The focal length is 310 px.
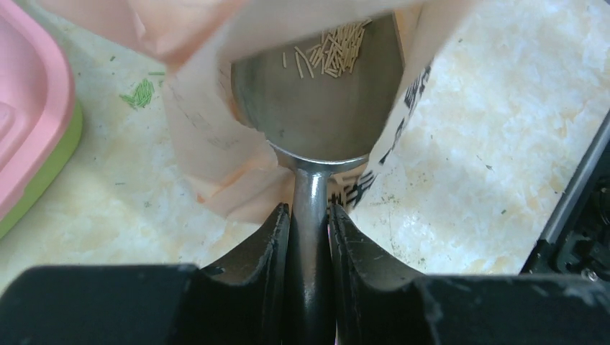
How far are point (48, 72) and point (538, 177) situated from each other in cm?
44.8

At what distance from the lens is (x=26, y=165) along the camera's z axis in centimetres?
19.3

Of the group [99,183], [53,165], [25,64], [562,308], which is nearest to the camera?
[562,308]

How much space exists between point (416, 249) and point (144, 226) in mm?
254

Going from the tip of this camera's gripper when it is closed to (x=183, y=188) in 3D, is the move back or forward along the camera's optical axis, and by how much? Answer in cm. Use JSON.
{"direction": "forward", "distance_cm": 13.4}

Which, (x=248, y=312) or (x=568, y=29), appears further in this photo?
(x=568, y=29)

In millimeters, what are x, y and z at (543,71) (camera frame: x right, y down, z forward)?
(272, -118, 358)

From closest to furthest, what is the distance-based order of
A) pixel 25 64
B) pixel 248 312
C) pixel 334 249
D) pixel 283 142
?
pixel 248 312 → pixel 334 249 → pixel 283 142 → pixel 25 64

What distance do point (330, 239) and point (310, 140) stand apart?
2.02 inches

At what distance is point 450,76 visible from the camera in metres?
0.34

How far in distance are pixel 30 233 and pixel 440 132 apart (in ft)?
1.29

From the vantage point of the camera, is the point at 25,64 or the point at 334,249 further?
the point at 25,64

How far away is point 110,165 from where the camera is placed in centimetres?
27.8

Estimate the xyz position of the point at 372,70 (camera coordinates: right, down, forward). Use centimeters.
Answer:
(3.3, -5.4, 16.3)

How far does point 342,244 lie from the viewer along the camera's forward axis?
98 millimetres

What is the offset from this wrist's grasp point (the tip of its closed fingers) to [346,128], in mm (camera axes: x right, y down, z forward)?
(18, -41, 6)

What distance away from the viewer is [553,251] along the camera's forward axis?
320mm

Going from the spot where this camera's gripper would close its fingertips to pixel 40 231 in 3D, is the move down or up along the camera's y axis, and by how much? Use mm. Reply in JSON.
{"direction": "down", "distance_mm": 31}

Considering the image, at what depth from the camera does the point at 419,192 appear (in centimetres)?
31.4

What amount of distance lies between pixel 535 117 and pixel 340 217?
0.34m

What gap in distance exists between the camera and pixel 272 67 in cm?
15.9

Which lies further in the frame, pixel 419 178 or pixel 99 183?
pixel 419 178

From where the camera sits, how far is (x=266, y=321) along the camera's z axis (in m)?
0.08

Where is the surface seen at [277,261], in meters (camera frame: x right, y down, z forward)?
(-0.010, 0.027, 0.096)

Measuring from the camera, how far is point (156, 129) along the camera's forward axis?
28.8 cm

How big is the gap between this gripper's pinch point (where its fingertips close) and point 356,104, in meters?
0.06

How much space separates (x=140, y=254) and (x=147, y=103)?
0.14 m
